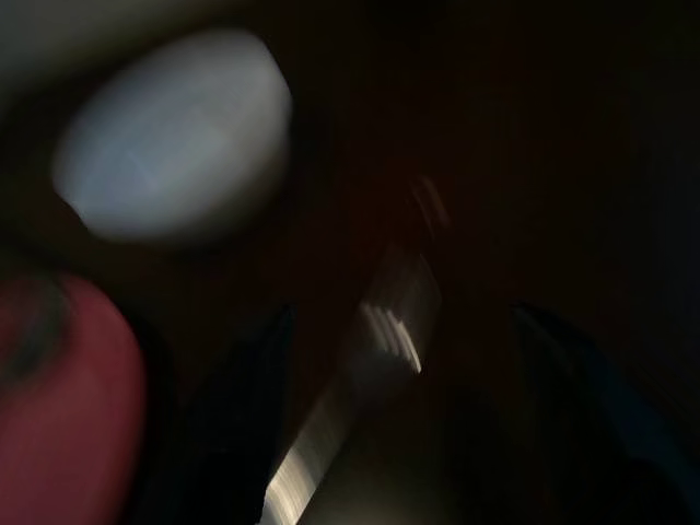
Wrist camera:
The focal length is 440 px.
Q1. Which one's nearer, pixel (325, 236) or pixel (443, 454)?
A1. pixel (443, 454)

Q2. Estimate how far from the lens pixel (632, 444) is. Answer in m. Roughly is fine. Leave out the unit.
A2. 0.07

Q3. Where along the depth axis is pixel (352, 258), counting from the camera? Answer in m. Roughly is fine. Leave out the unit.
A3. 0.22

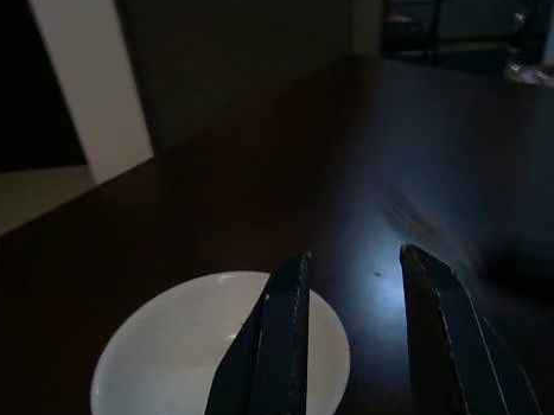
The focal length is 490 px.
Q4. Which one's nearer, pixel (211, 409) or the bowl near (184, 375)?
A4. pixel (211, 409)

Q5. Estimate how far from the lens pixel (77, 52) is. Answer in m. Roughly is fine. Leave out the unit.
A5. 0.90

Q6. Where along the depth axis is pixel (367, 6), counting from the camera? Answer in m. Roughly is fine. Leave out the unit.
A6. 0.99

